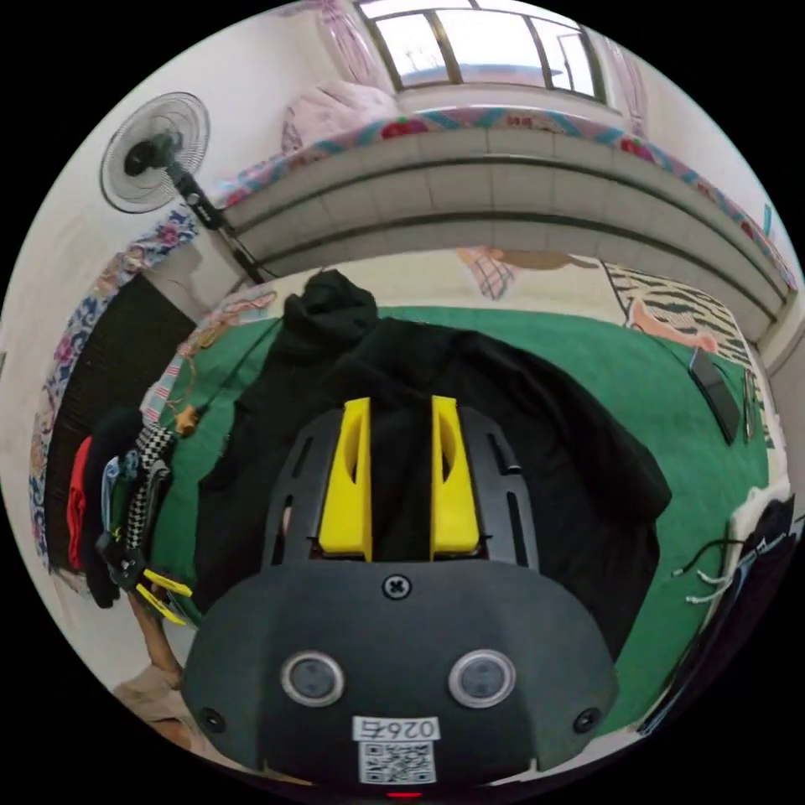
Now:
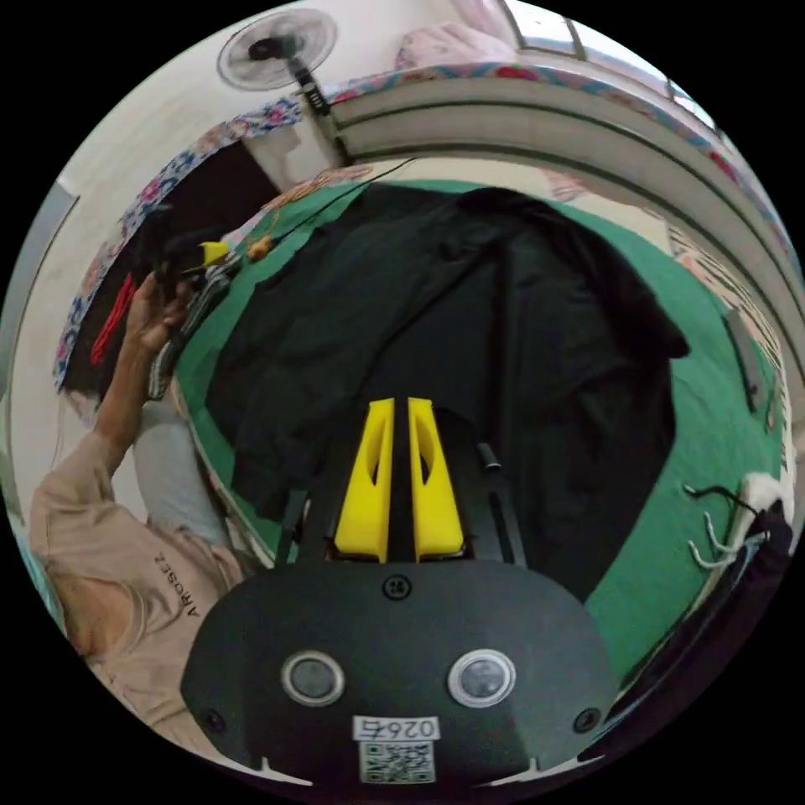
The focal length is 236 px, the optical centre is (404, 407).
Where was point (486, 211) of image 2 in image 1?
[423, 366]
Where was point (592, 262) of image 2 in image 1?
[560, 413]
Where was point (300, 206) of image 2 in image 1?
[214, 357]
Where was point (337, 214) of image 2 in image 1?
[254, 374]
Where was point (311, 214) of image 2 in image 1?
[226, 375]
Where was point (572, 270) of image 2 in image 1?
[539, 428]
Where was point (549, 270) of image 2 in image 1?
[516, 440]
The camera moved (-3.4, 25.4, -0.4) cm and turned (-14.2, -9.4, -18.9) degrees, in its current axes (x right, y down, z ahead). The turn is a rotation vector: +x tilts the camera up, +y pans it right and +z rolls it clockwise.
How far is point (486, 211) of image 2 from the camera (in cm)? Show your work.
Same point in image 1: (423, 366)
Lens distortion: too large to triangulate
Depth by eye ≈ 36.2 cm
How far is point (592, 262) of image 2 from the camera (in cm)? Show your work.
Same point in image 1: (560, 413)
Lens distortion: too large to triangulate
Depth by eye ≈ 26.8 cm
